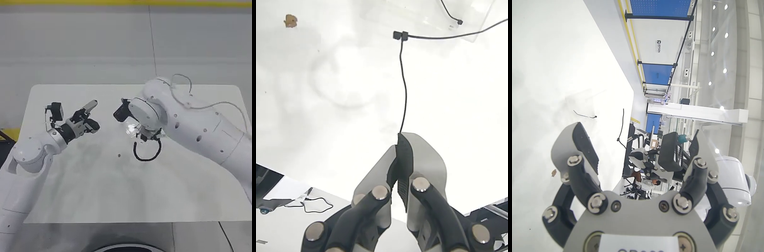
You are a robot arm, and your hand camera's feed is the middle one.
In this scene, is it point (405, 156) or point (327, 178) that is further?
point (327, 178)

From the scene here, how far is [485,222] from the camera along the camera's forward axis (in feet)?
2.865

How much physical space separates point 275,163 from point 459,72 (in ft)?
1.085

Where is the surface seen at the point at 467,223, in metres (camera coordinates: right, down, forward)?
(0.035, 0.041, 0.066)

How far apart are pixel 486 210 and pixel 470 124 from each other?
0.901 meters

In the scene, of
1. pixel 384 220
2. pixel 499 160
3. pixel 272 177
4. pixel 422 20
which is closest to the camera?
pixel 384 220

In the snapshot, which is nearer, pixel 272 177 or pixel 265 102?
pixel 265 102

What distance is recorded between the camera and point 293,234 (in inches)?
81.01

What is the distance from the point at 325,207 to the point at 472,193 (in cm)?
165.6

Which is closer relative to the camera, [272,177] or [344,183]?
[344,183]

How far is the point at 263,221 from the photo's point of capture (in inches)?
71.95

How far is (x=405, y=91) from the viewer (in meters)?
0.231

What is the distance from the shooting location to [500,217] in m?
0.837

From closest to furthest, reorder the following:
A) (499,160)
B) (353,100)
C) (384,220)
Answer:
1. (384,220)
2. (353,100)
3. (499,160)

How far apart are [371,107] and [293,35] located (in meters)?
0.117

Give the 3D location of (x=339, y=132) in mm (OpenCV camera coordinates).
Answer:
(-66, 12, 276)

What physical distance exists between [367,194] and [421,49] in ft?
0.571

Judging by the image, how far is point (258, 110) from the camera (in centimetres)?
25.2

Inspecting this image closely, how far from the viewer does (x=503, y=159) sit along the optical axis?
32.6 centimetres

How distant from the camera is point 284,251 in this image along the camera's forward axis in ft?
7.486

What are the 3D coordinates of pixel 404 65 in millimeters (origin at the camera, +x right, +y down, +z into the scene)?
(25, -71, 210)

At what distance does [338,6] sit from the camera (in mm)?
175

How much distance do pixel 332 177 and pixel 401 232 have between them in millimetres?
2412
